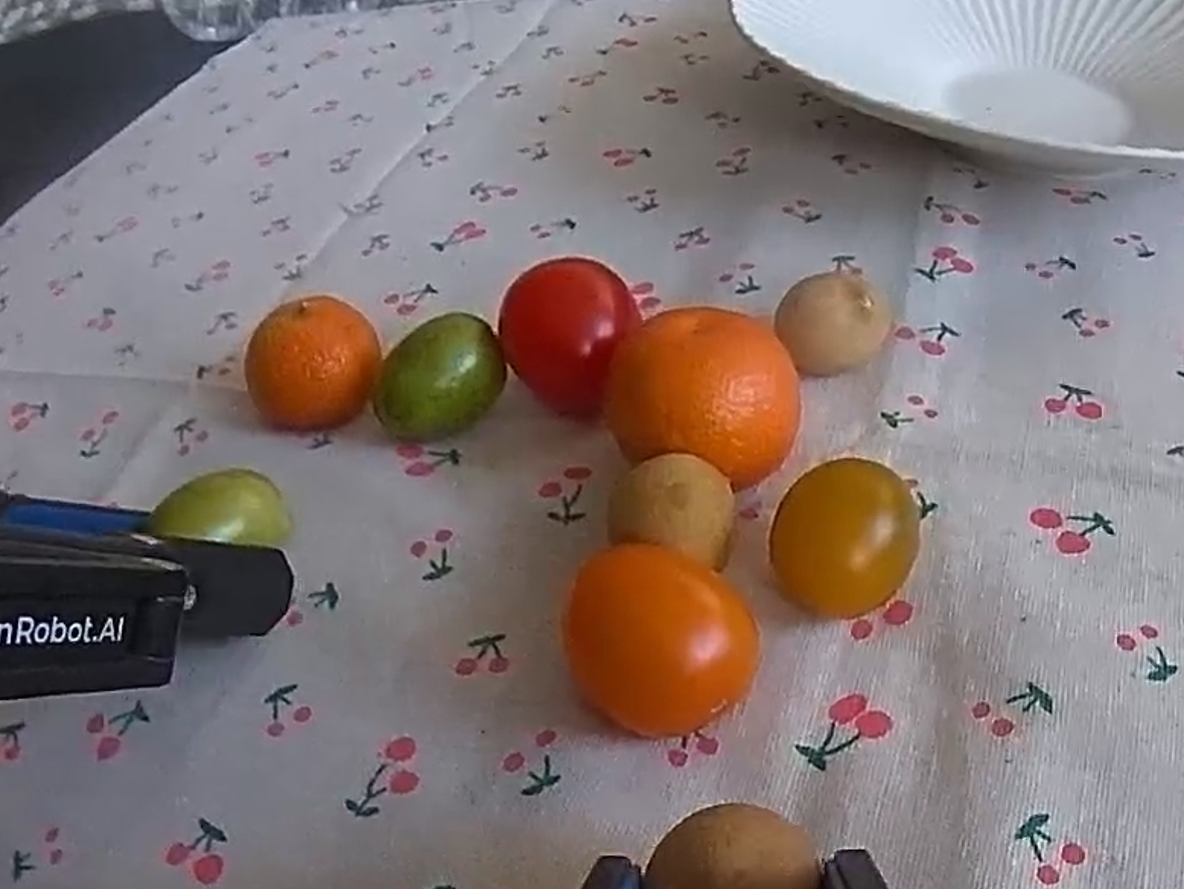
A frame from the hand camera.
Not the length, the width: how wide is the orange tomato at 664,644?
1.5 in
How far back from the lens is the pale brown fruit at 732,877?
5.3 in
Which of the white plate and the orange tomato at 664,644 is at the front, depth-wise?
The orange tomato
